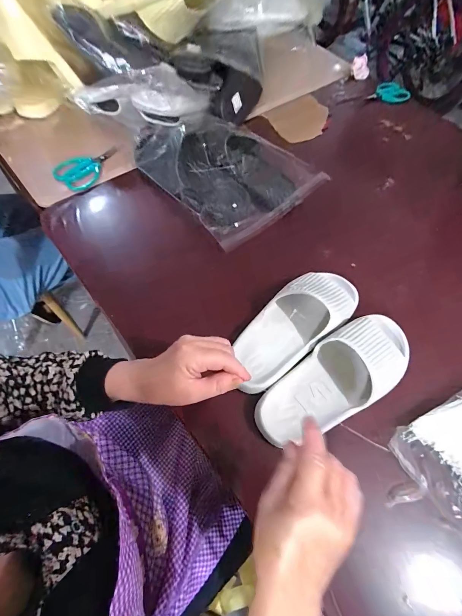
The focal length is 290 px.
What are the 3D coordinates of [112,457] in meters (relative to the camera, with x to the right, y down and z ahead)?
(-0.209, 0.265, 0.477)

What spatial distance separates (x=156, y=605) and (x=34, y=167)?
35.69 inches

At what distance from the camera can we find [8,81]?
2.058 feet

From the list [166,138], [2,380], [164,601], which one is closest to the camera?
[2,380]

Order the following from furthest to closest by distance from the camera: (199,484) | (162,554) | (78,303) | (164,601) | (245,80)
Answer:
1. (78,303)
2. (245,80)
3. (199,484)
4. (162,554)
5. (164,601)

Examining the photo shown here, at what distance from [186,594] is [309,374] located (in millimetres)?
386

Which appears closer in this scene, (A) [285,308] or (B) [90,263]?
(A) [285,308]

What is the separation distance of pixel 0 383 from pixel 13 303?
610mm

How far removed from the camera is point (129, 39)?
64.2cm

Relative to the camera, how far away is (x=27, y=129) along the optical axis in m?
0.670

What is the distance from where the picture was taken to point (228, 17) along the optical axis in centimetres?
70.7

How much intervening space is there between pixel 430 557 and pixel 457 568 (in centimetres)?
2.9

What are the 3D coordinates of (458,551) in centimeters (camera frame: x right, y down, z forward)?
(27.4, 29.8, 34.1)

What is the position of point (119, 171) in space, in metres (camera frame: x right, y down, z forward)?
(-0.235, -0.277, 0.622)

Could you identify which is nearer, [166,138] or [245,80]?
[166,138]

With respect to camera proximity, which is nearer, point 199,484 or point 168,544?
point 168,544

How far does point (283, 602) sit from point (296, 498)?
91mm

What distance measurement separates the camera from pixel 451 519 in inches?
14.01

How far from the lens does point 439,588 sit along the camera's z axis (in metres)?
0.323

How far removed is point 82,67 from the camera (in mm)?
655

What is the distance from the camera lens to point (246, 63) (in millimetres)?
670

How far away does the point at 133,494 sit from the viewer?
419 mm

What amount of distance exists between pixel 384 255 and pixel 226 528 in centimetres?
84.0
